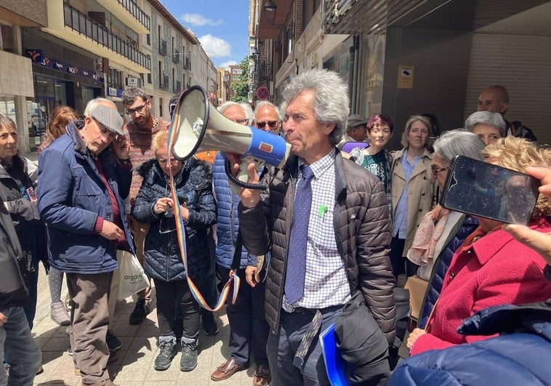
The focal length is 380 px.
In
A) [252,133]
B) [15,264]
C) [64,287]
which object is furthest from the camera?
[64,287]

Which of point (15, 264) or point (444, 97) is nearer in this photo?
point (15, 264)

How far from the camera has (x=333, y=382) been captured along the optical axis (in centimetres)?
164

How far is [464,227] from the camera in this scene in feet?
5.76

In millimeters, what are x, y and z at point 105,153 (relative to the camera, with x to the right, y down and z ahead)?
(-1233, -285, 2738)

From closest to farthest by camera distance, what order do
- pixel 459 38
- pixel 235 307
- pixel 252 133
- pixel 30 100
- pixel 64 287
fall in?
pixel 252 133
pixel 235 307
pixel 64 287
pixel 459 38
pixel 30 100

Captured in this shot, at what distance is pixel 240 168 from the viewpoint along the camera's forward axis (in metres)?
1.67

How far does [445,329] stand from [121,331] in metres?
3.01

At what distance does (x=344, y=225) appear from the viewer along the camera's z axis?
1725 millimetres

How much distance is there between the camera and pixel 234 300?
2.41 metres

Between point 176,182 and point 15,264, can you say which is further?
point 176,182

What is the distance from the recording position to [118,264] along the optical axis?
2906 millimetres

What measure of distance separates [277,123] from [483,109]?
2.14 m

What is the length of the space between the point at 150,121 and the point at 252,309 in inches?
79.0

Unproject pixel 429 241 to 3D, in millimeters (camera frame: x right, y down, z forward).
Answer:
(1027, 325, 2518)

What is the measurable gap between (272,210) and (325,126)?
495mm

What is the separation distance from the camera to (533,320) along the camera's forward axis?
0.75 meters

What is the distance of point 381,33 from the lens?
577cm

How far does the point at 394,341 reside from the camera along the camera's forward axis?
1862 millimetres

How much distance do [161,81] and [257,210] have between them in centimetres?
4124

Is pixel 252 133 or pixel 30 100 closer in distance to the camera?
pixel 252 133

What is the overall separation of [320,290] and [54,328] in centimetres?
286

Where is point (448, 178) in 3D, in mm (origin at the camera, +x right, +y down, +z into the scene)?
(423, -36, 923)
